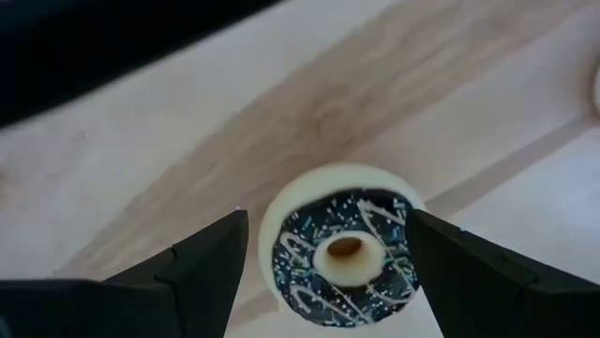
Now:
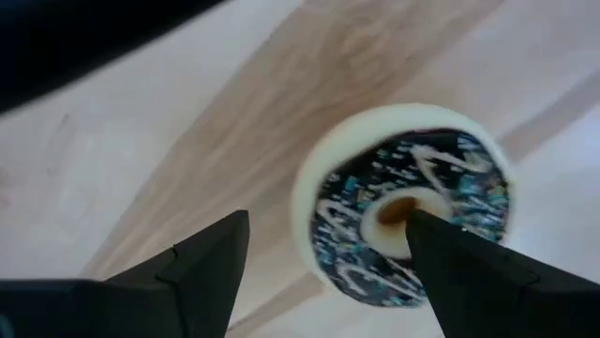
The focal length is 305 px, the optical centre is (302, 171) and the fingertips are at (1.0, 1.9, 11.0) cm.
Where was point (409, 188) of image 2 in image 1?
[354, 231]
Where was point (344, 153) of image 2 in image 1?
[304, 198]
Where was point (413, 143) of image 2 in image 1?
[360, 198]
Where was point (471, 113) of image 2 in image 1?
[410, 175]
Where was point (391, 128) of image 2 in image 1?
[345, 183]
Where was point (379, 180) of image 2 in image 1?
[331, 223]
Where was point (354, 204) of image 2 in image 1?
[310, 238]
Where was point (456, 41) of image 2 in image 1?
[402, 121]
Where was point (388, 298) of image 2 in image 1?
[330, 318]
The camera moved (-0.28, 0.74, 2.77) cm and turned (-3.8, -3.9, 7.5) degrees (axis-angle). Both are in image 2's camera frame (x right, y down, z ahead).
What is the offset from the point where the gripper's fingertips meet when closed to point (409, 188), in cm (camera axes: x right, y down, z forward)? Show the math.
Match in image 1: (354, 231)
Lens distortion: small
Corrected for the turn = (354, 231) rotated by (3.8, 3.9, -7.5) degrees = (381, 202)
Shift in x = 381 - 409 = -28 px
Pixels from centre = 381 - 302 = 79 px
Depth = (focal length * move right - pixels from centre * move ahead) / shift = (305 * (-0.28) - 79 * 2.77) / (-28) = (-85.4 - 218.83) / (-28) = -304.23 / (-28) = 10.9 cm
Right of the camera = (x - centre x) * depth / focal length = (409 - 302) * 10.9 / 305 = 3.8 cm
Down from the camera = (y - centre y) * depth / focal length = (188 - 171) * 10.9 / 305 = 0.6 cm
From the fingertips = (right, down, depth) - fingertips = (3.8, 0.6, 10.9) - (1.0, 1.9, 11.0) = (2.8, -1.3, -0.1) cm
Between the fingers? maybe
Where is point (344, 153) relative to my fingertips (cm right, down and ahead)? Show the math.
Match in image 1: (304, 198)
Lens distortion: small
Corrected for the turn = (304, 198) rotated by (3.8, 3.9, -7.5) degrees = (327, 176)
Shift in y = 176 - 153 = 23 px
Pixels from centre = 176 - 171 = 5 px
Depth = (focal length * move down - pixels from centre * move ahead) / shift = (305 * 0.74 - 5 * 2.77) / 23 = (225.7 - 13.85) / 23 = 211.85 / 23 = 9.2 cm
Right of the camera = (x - centre x) * depth / focal length = (344 - 302) * 9.2 / 305 = 1.3 cm
Down from the camera = (y - centre y) * depth / focal length = (153 - 171) * 9.2 / 305 = -0.5 cm
From the fingertips = (right, down, depth) - fingertips = (1.3, -0.5, 9.2) - (1.0, 1.9, 11.0) = (0.3, -2.4, -1.8) cm
Between the fingers? no
